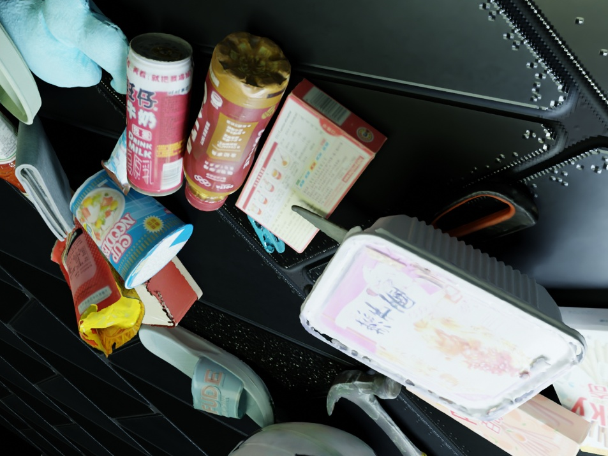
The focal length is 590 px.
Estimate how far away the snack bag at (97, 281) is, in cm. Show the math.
Edges: (54, 245), (131, 339)
Physical size ≈ 14.8 cm
Size in the image = √((131 - 54)² + (339 - 245)²) = 122 px
Distance = focal length · physical size / size in the image = 590 · 14.8 / 122 = 71.6 cm
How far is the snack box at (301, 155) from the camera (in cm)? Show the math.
Edges: (343, 106), (257, 223)
Physical size ≈ 12.1 cm
Size in the image = √((343 - 257)² + (223 - 106)²) = 145 px
Distance = focal length · physical size / size in the image = 590 · 12.1 / 145 = 49.2 cm
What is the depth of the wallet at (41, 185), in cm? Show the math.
Edges: (18, 125), (68, 232)
Physical size ≈ 13.3 cm
Size in the image = √((68 - 18)² + (232 - 125)²) = 118 px
Distance = focal length · physical size / size in the image = 590 · 13.3 / 118 = 66.5 cm
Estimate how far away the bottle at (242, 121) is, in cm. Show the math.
Edges: (259, 36), (209, 211)
Physical size ≈ 14.8 cm
Size in the image = √((259 - 209)² + (211 - 36)²) = 182 px
Distance = focal length · physical size / size in the image = 590 · 14.8 / 182 = 48.0 cm
